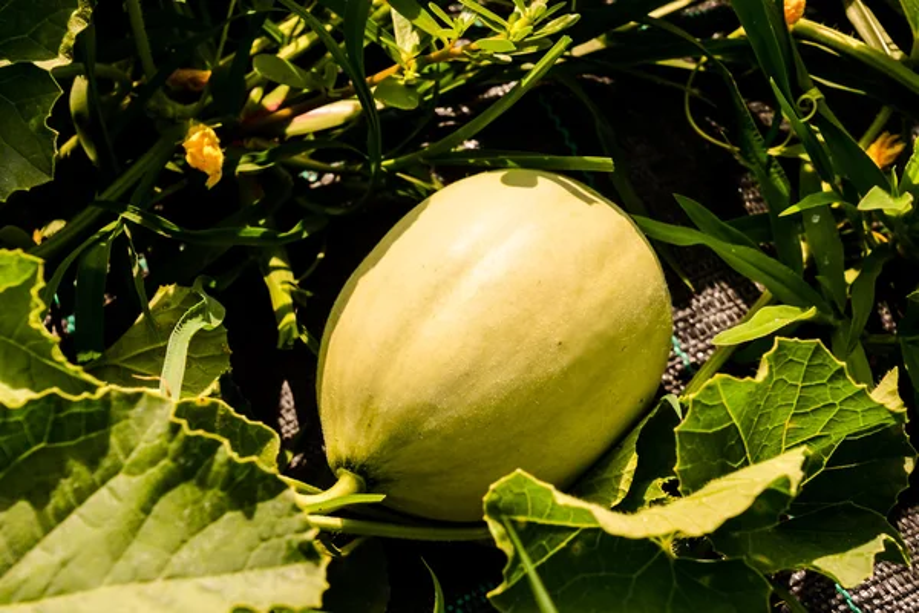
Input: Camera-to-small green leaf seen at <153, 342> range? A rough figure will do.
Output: 0.82 m or so.
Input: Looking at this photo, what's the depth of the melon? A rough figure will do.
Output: The camera is 0.76 m from the melon.
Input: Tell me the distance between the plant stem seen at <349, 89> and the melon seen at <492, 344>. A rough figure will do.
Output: Best guess: 0.20 m.
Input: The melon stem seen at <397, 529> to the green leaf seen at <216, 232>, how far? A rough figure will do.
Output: I'd say 0.20 m.
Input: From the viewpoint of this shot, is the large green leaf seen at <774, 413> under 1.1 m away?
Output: Yes
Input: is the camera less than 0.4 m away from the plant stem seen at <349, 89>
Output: No
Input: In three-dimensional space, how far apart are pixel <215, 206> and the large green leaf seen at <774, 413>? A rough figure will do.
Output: 0.38 m
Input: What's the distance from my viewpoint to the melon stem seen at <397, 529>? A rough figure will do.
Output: Maybe 0.79 m.
